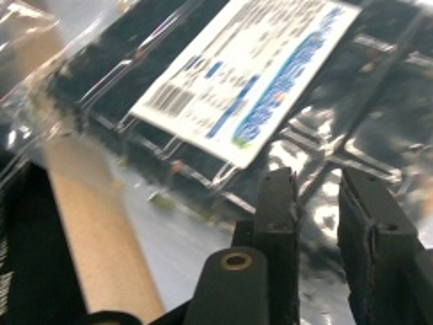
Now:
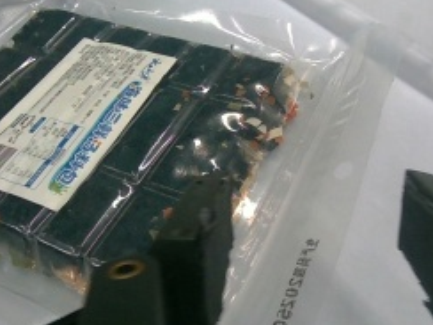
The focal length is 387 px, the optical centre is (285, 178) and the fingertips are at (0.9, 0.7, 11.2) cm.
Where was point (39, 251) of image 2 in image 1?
[223, 208]
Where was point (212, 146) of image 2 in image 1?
[411, 118]
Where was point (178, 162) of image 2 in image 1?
[374, 132]
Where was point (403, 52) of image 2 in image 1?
out of view
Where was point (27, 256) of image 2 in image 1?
[207, 211]
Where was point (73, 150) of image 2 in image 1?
[254, 102]
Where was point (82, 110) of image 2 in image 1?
[260, 59]
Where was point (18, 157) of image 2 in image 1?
[196, 103]
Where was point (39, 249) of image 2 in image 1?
[224, 206]
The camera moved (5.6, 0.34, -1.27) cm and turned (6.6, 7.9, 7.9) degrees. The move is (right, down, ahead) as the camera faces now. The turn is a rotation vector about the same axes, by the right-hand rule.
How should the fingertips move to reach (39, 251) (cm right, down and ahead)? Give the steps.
In image 1: (223, 208)
Lens distortion: small
Without the rotation = (223, 208) rotated by (-6.6, -7.9, -7.9) degrees = (173, 268)
Parallax in x = 173 − 39 = 134 px
Pixels from centre = 173 − 285 = -112 px
Depth = (focal length × move right − pixels from centre × move ahead) ÷ parallax = (387 × 5.6 − (-112) × (-1.27)) ÷ 134 = (2167.2 − 142.24) ÷ 134 = 2024.96 ÷ 134 = 15.1 cm
Right of the camera = (x − centre x) × depth ÷ focal length = (39 − 285) × 15.1 ÷ 387 = -9.6 cm
Down from the camera = (y − centre y) × depth ÷ focal length = (251 − 178) × 15.1 ÷ 387 = 2.8 cm
Offset = (right, down, depth) − fingertips = (-9.6, 2.8, 15.1) − (0.9, 0.7, 11.2) = (-10.5, 2.1, 3.9) cm
Would closing now pinch that exact spot? no
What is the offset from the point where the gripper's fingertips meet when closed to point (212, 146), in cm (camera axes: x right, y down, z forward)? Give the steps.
In image 1: (411, 118)
Lens distortion: small
Without the rotation = (411, 118) rotated by (-6.6, -7.9, -7.9) degrees = (347, 152)
Parallax in x = 347 − 212 = 135 px
Pixels from centre = 347 − 285 = 62 px
Depth = (focal length × move right − pixels from centre × move ahead) ÷ parallax = (387 × 5.6 − 62 × (-1.27)) ÷ 135 = (2167.2 − (-78.74)) ÷ 135 = 2245.94 ÷ 135 = 16.6 cm
Right of the camera = (x − centre x) × depth ÷ focal length = (212 − 285) × 16.6 ÷ 387 = -3.1 cm
Down from the camera = (y − centre y) × depth ÷ focal length = (146 − 178) × 16.6 ÷ 387 = -1.4 cm
Offset = (right, down, depth) − fingertips = (-3.1, -1.4, 16.6) − (0.9, 0.7, 11.2) = (-4.0, -2.1, 5.4) cm
Would closing now pinch that exact spot? no
